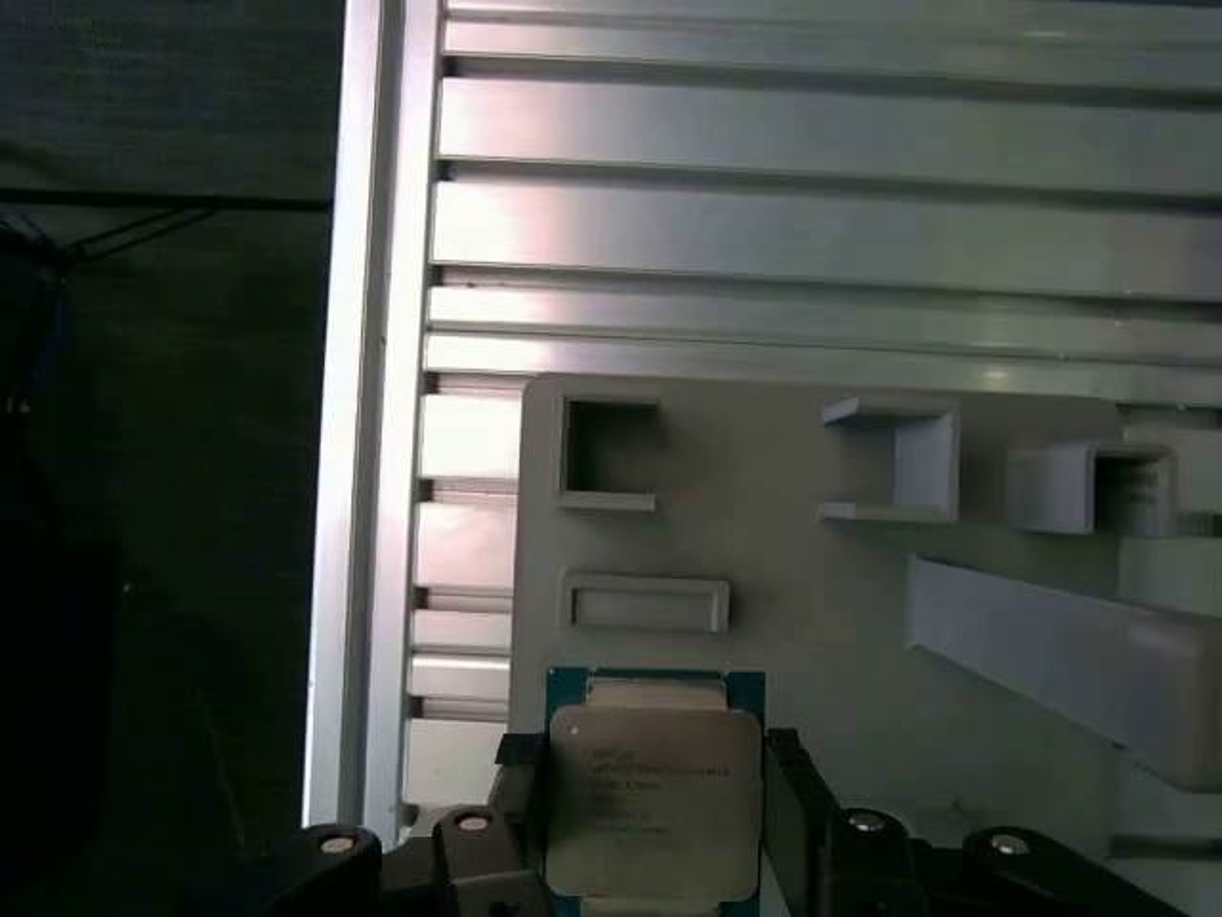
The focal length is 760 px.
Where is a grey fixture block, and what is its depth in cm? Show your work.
Location: (1066, 488)
Edge pixels: (1091, 534), (1093, 443)
Size in pixels = √((1093 - 1091)² + (534 - 443)²) = 91 px
True size ≈ 2.8 cm
Distance = focal length · true size / size in pixels = 760 · 2.8 / 91 = 23.4 cm
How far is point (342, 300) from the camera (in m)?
0.282
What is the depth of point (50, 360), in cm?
112.6
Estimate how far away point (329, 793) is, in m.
0.277
